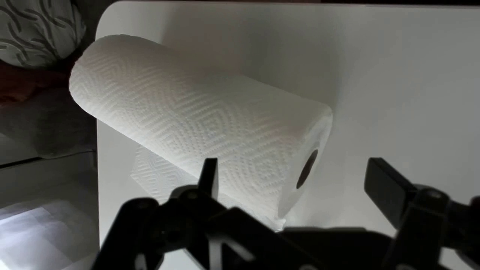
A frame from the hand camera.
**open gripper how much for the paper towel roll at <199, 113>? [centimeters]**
11.0 cm.

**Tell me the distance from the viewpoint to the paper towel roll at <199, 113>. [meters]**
0.255 m.

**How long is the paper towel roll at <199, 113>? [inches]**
12.0 in.

